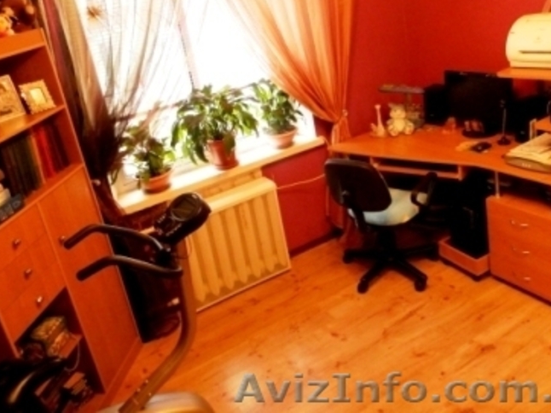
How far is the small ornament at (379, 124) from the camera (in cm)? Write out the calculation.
Endpoints: (376, 104), (382, 136)
True size ≈ 24.3 cm
Apparent size = sqrt((382 - 376)^2 + (136 - 104)^2) = 33 px
Focal length ≈ 490 px
Distance = focal length * true size / apparent size = 490 * 24.3 / 33 = 360.8 cm
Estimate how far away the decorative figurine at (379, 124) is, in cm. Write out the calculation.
Endpoints: (375, 104), (382, 136)
True size ≈ 24.0 cm
Apparent size = sqrt((382 - 375)^2 + (136 - 104)^2) = 33 px
Distance = focal length * true size / apparent size = 490 * 24.0 / 33 = 356.4 cm
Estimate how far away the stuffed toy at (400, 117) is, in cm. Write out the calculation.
Endpoints: (396, 103), (396, 136)
True size ≈ 23.2 cm
Apparent size = 136 - 103 = 33 px
Distance = focal length * true size / apparent size = 490 * 23.2 / 33 = 344.5 cm
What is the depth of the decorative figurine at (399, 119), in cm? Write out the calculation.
Endpoints: (396, 103), (396, 136)
True size ≈ 23.3 cm
Apparent size = 136 - 103 = 33 px
Distance = focal length * true size / apparent size = 490 * 23.3 / 33 = 346.0 cm
